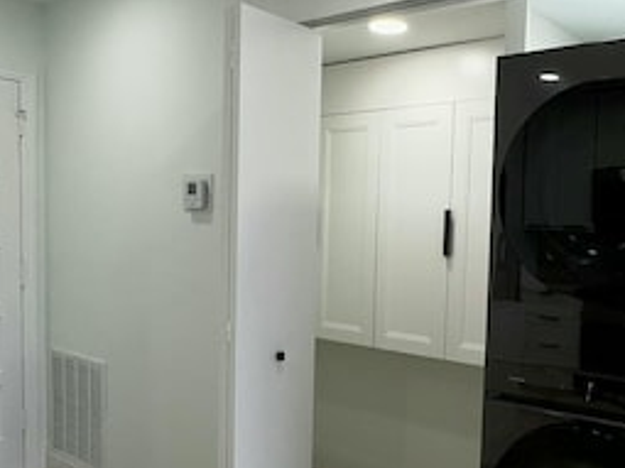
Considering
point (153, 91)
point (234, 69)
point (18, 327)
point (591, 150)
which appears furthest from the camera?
point (18, 327)

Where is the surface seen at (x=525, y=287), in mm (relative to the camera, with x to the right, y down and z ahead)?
(639, 162, 2030)

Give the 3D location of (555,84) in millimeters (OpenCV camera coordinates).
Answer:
(701, -426, 1988)

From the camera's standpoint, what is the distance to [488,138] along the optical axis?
122 inches

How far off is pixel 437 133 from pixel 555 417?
5.55 feet

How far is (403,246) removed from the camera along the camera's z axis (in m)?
3.41

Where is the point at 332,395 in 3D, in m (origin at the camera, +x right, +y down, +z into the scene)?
(0.12, 0.95, 4.04)

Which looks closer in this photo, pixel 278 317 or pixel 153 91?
pixel 278 317

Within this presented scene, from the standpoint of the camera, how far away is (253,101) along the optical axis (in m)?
2.34

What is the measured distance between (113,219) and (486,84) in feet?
6.34

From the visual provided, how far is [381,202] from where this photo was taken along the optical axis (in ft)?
11.6

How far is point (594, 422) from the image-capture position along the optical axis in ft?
6.07

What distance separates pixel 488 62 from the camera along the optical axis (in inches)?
125

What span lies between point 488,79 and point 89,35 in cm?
205

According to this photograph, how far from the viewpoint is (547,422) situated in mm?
1960

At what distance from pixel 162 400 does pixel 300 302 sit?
1.15 m

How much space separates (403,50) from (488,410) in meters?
1.97

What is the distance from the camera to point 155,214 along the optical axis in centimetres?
336

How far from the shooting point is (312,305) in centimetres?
261

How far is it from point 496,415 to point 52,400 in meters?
2.88

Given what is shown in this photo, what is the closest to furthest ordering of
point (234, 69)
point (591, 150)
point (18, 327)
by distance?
point (591, 150)
point (234, 69)
point (18, 327)

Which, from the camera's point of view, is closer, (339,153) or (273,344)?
(273,344)
